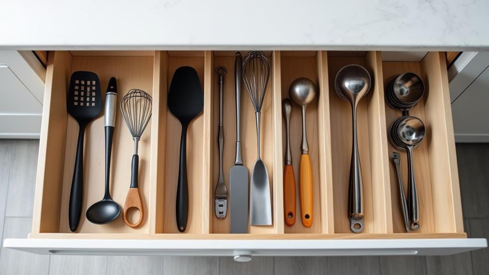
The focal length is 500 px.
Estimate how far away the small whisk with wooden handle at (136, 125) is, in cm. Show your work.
Opposite edges: (135, 88), (135, 228)
Actual size ≈ 35.3 cm
Apparent size = 228 − 88 = 140 px
Distance = focal length × actual size ÷ apparent size = 500 × 35.3 ÷ 140 = 126.1 cm
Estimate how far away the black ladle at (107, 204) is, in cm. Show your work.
Opposite edges: (116, 79), (93, 223)
Actual size ≈ 35.3 cm
Apparent size = √((116 − 93)² + (223 − 79)²) = 146 px
Distance = focal length × actual size ÷ apparent size = 500 × 35.3 ÷ 146 = 120.9 cm
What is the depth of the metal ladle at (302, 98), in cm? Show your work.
Opposite edges: (302, 77), (302, 225)
Actual size ≈ 36.3 cm
Apparent size = 225 − 77 = 148 px
Distance = focal length × actual size ÷ apparent size = 500 × 36.3 ÷ 148 = 122.6 cm
